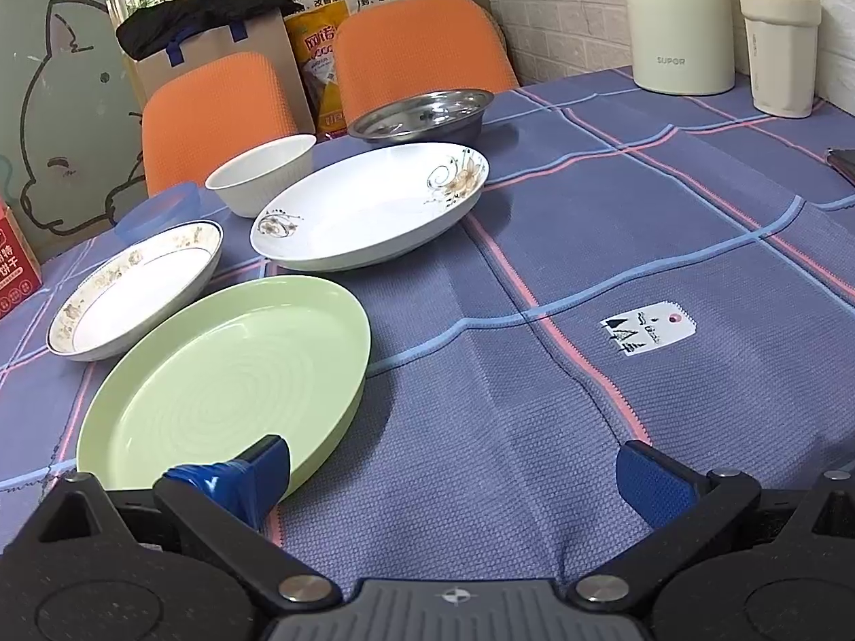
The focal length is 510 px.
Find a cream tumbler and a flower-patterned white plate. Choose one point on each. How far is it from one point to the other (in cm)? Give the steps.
Cream tumbler: pixel (779, 45), depth ≈ 36.1 cm
Flower-patterned white plate: pixel (372, 204), depth ≈ 39.9 cm
Difference across the image ≈ 41.3 cm
Depth difference = 39.9 - 36.1 = 3.8 cm
Total distance = √(difference across the image² + depth difference²) = √(41.3² + 3.8²) = 41.5 cm
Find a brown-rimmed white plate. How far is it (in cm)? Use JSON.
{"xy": [134, 289], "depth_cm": 37.3}
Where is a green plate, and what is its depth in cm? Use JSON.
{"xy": [222, 378], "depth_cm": 26.1}
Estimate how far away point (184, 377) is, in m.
0.267
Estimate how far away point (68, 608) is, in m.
0.040
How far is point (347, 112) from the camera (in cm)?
94.9
